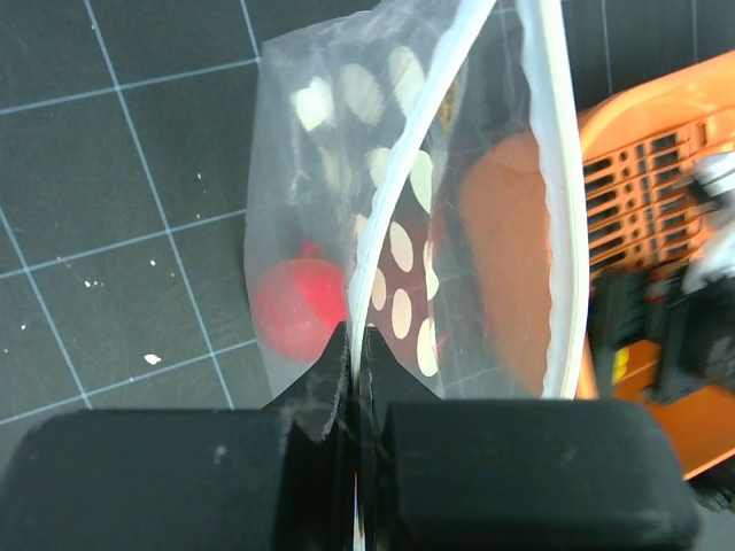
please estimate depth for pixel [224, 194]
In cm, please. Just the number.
35.8
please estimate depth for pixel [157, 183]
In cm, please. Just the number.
34.3
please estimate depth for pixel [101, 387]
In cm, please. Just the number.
36.3
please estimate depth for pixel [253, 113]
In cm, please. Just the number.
35.1
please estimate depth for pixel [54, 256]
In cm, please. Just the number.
33.5
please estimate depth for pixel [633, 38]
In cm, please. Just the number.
42.3
